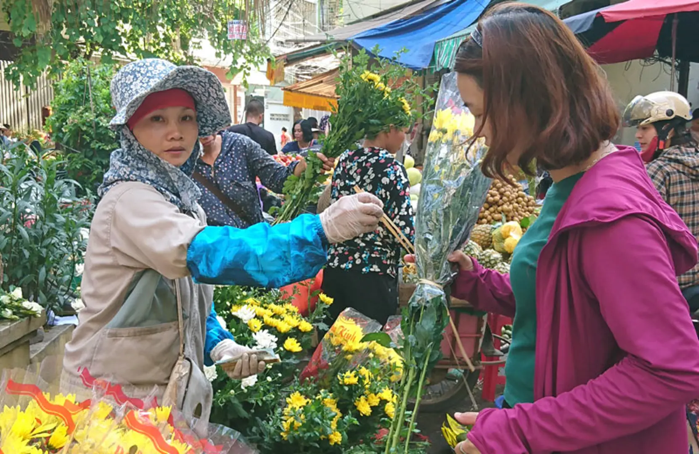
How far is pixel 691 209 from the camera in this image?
348cm

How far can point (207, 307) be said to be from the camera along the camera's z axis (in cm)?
184

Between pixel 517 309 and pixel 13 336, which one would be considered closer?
pixel 517 309

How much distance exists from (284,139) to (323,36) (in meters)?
5.80

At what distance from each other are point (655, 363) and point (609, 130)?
1.61ft

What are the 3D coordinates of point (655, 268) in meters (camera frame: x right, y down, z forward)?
(0.56, 0.08, 1.01)

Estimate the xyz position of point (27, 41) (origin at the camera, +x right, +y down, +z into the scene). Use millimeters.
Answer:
(-3301, -1899, 5688)

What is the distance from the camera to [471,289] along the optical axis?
173 cm

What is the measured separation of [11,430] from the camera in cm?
88

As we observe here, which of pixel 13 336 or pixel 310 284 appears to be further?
pixel 310 284

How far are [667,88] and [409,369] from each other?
6740 millimetres

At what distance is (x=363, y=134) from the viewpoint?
2.65 meters

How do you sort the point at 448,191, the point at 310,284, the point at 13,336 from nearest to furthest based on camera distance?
1. the point at 448,191
2. the point at 13,336
3. the point at 310,284

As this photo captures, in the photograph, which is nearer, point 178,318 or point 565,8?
point 178,318

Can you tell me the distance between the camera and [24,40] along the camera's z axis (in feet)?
19.2

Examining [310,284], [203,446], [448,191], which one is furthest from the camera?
[310,284]

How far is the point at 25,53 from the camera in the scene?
480cm

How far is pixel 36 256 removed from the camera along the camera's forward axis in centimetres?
299

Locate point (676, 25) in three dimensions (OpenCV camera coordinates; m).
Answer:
(2.66, -1.64, 4.50)

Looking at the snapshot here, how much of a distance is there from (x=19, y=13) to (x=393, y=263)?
3.37m

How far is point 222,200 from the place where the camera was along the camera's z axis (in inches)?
146

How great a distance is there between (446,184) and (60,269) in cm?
246

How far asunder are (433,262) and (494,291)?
0.72 ft
